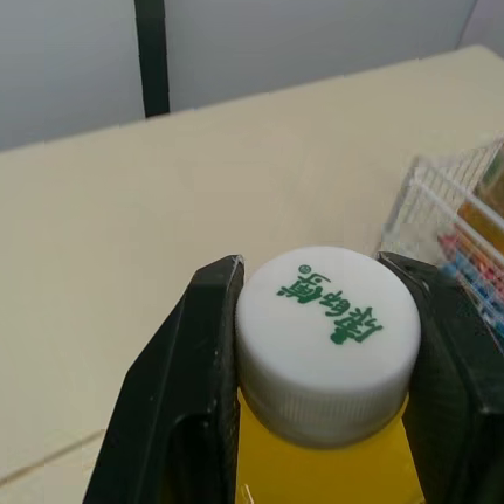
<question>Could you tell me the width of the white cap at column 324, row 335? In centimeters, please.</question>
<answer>2.9 cm.</answer>
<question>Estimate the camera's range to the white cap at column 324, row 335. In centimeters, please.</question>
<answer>7.4 cm.</answer>
